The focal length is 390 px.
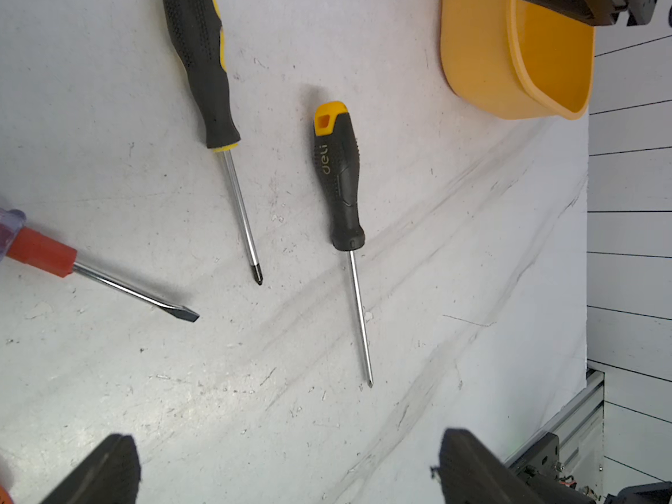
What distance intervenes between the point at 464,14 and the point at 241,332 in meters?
0.276

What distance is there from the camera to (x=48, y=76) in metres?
0.138

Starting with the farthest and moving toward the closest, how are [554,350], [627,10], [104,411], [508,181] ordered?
1. [554,350]
2. [508,181]
3. [627,10]
4. [104,411]

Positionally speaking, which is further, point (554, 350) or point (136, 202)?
point (554, 350)

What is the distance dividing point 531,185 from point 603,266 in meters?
0.266

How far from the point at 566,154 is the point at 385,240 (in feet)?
1.229

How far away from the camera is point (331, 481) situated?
277 millimetres

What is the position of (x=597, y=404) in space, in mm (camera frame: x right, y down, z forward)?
(378, 208, 659)

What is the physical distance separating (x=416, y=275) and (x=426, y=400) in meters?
0.103

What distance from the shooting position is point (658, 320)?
2.032 feet

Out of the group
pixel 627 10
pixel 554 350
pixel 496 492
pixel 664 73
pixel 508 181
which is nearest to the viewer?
pixel 496 492

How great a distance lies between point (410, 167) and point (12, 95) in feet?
0.852

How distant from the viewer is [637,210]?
619mm

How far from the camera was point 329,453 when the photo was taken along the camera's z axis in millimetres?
274

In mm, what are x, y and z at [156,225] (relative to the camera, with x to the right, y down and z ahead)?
(-87, -12, 176)

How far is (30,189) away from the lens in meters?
0.138

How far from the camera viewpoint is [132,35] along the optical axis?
6.30 inches

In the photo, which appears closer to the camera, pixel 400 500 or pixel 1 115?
pixel 1 115

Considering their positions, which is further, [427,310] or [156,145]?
[427,310]

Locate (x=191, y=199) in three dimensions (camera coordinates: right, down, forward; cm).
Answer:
(-7.4, -2.5, 18.8)

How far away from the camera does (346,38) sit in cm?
25.7

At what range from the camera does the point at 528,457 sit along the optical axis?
499 millimetres

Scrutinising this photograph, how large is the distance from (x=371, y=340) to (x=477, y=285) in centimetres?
15.6
